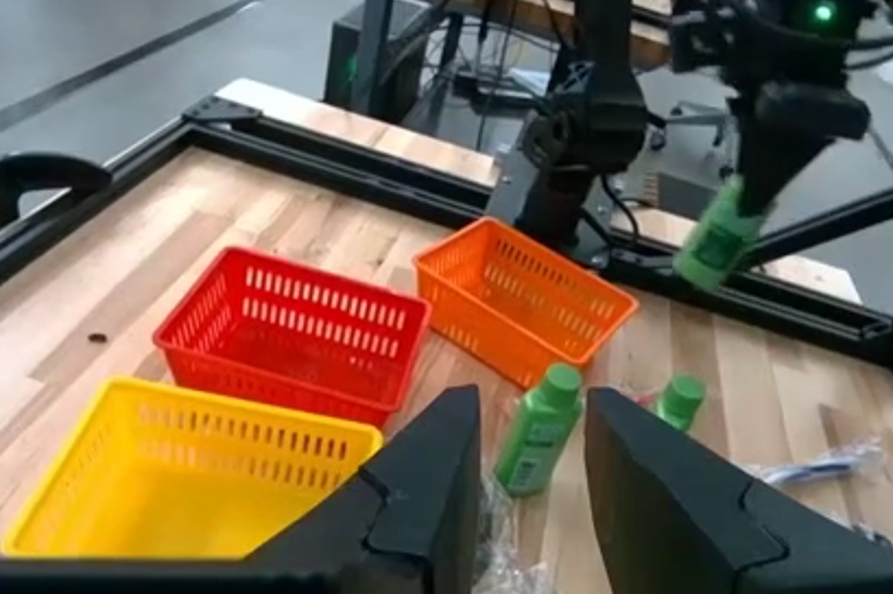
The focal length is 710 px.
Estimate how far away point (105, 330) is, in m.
0.481
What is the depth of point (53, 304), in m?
0.489
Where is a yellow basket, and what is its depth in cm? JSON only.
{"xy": [188, 472], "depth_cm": 40.4}
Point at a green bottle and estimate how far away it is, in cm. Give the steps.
Position in the image: (546, 411)
Edge pixels: (515, 418), (565, 441)
Apparent size = √((565 - 515)² + (441 - 418)²) = 55 px
True size ≈ 3.3 cm
Depth = focal length × true size / apparent size = 710 × 3.3 / 55 = 42.6 cm
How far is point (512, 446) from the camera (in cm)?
44.0
